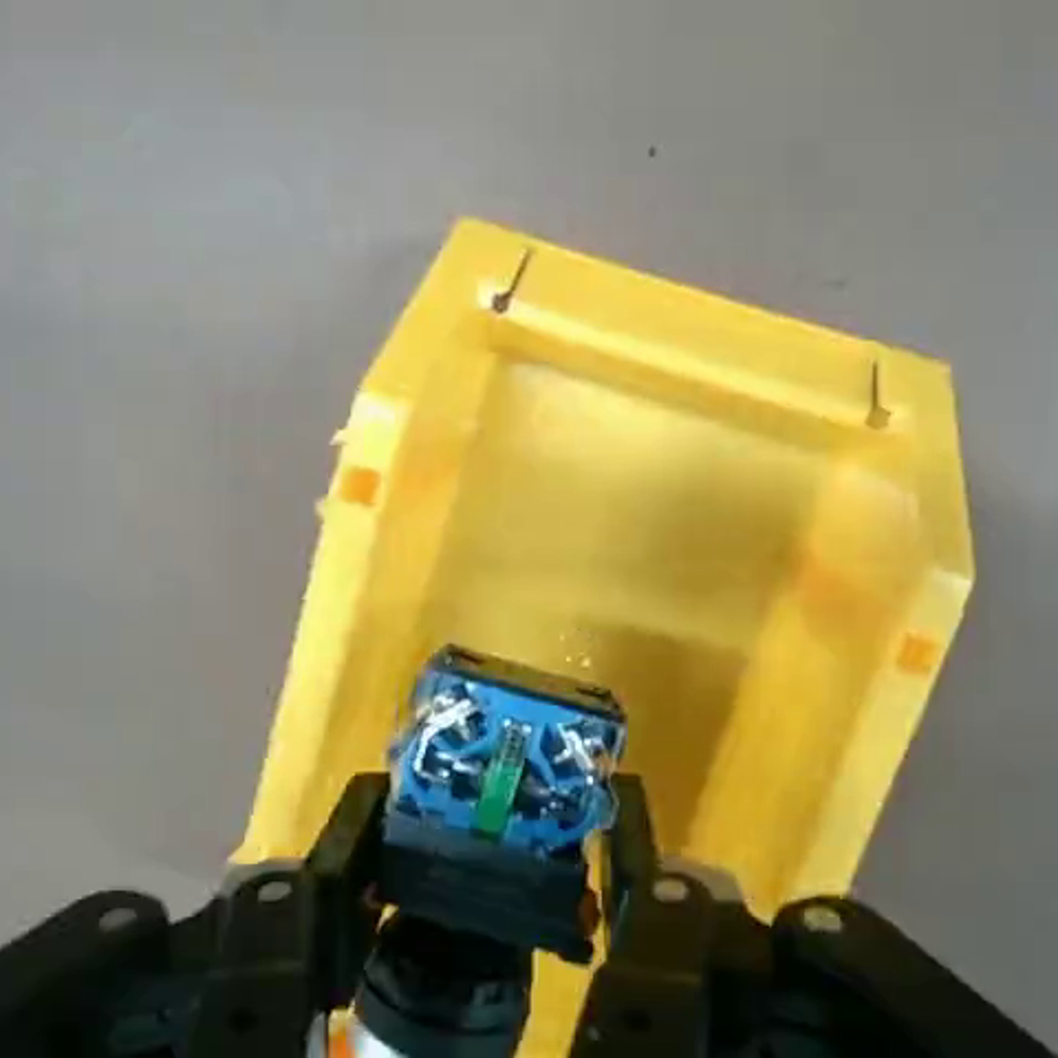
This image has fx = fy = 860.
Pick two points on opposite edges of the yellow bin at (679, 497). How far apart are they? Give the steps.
Physical size ≈ 11.1 cm
Opposite edges: (320, 531), (929, 688)
Size in pixels = √((929 − 320)² + (688 − 531)²) = 629 px
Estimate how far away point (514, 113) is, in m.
0.20
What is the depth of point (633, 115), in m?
0.20
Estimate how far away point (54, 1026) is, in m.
0.09
